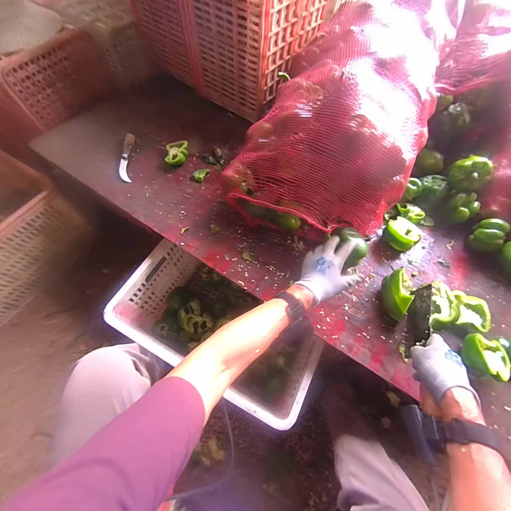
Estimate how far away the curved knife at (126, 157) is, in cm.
70.2
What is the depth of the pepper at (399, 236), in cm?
59.2
